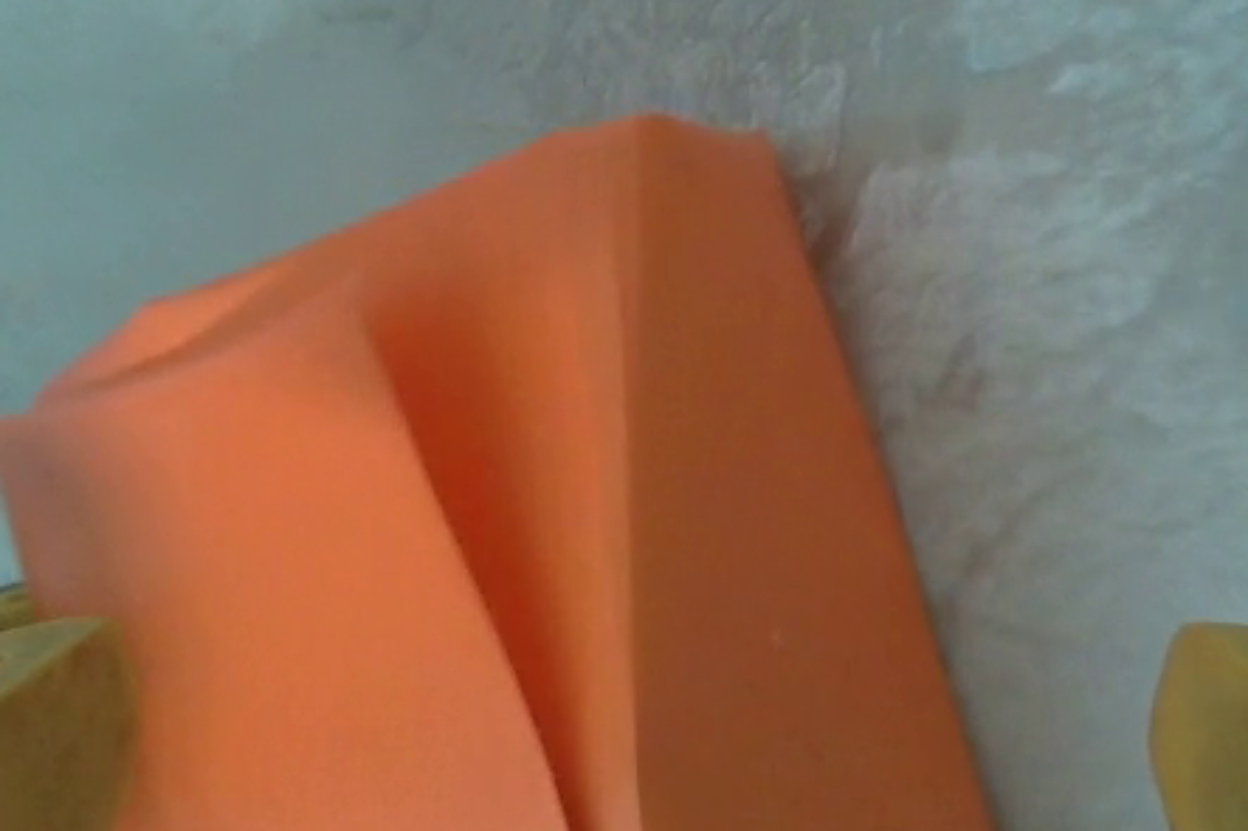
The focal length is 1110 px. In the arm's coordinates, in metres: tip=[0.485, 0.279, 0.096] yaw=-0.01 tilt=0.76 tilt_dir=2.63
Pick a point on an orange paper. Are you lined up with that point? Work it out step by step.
Orange paper: pixel (477, 516)
Where the gripper would land if lowered straight down: (1007, 466)
Offset right in the image: about -0.034 m
Offset up in the image: about 0.003 m
Image right, in the arm's axes = (cos(yaw), sin(yaw)) = (cos(-0.01), sin(-0.01)) = (1.000, -0.010)
Image up, in the arm's axes = (-sin(yaw), cos(yaw)) = (0.010, 1.000)
Move = offset right * image right + offset up * image up = -0.034 * (1.000, -0.010) + 0.003 * (0.010, 1.000) = (-0.034, 0.003) m
New position = tip + move = (0.485, 0.279) + (-0.034, 0.003) = (0.451, 0.282) m
Length of the move = sqrt((-0.034)^2 + 0.003^2) = 0.034 m
Lined up (within 0.02 m)? 0.034 >= 0.02, so no
